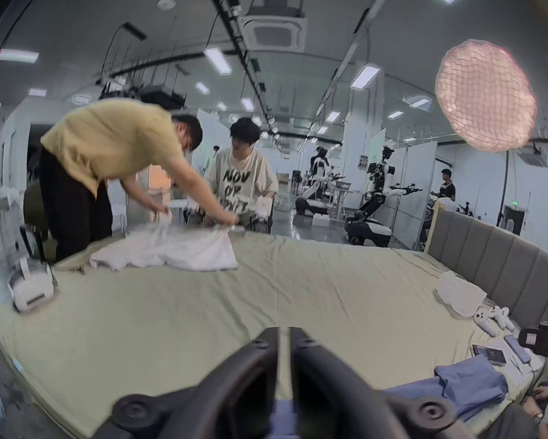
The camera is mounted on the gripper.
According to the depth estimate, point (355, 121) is 559 cm from the camera.
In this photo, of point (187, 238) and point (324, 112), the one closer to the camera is point (187, 238).
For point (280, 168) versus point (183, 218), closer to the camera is point (183, 218).
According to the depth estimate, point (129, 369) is 25 cm from the camera.
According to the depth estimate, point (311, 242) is 116 cm from the camera.
